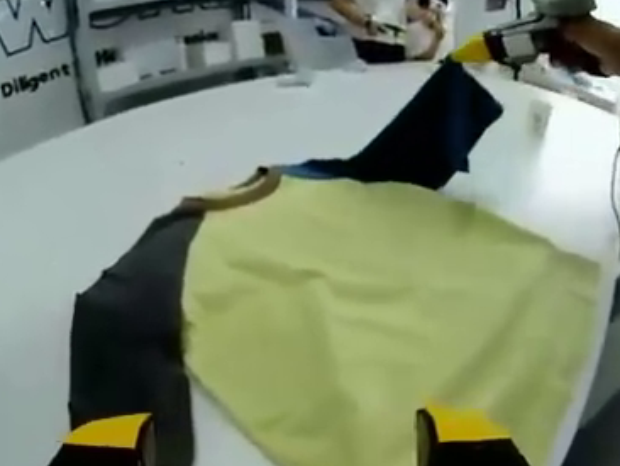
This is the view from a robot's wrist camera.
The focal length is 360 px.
<question>Find the depth of the point at <254, 117>.</question>
<answer>~76.5 centimetres</answer>
<question>How much is the distance from the yellow garment seen at <390, 312> to the white table seen at <9, 287>?</question>
<answer>~39.0 centimetres</answer>
<question>What's the additional depth of the point at <358, 163> compared with the yellow garment seen at <390, 312>?</question>
<answer>~19.4 centimetres</answer>
<question>How far does the point at <358, 163> sit from the point at <126, 21>?</question>
<answer>~260.7 centimetres</answer>
<question>Identify the one closer to the camera: the point at <126, 21> or the point at <197, 27>.</question>
<answer>the point at <126, 21></answer>
